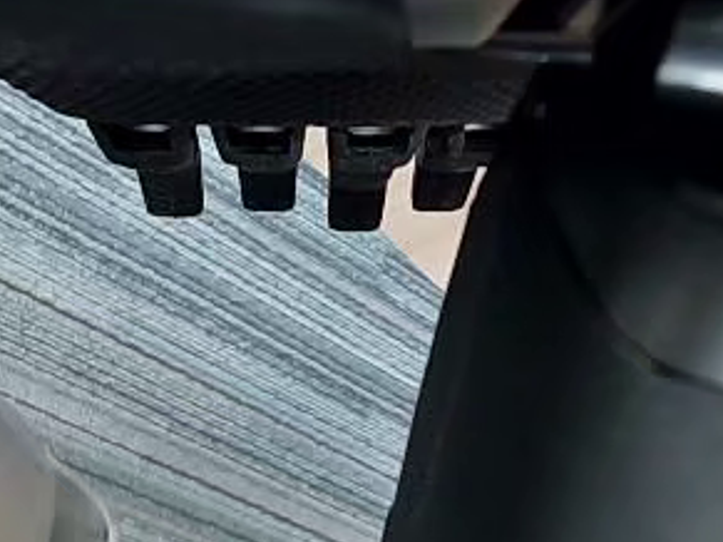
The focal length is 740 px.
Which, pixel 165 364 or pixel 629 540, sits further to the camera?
pixel 165 364

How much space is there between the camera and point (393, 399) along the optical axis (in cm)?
60.4

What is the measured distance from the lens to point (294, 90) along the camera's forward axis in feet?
0.244

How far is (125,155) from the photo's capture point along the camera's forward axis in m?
0.124

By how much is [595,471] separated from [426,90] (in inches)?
1.51

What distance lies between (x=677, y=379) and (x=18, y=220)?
495 millimetres

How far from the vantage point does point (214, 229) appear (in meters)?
0.553

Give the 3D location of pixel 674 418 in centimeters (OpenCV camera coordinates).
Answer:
(2.0, 1.0, 5.0)

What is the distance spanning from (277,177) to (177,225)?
405 millimetres

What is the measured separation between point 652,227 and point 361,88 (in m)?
0.033

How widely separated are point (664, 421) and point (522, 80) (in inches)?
1.28

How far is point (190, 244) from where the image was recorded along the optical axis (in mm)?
540

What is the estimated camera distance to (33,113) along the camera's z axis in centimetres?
50.0

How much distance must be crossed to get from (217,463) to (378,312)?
0.187 meters

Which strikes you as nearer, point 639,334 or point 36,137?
point 639,334

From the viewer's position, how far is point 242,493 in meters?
0.515

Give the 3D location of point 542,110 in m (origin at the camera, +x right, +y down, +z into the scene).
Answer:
(0.013, -0.012, 0.058)

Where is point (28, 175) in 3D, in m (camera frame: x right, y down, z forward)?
(-0.221, -0.064, 0.489)

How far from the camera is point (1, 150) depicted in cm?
48.2

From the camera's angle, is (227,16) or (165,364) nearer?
(227,16)

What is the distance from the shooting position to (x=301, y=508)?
53.7cm
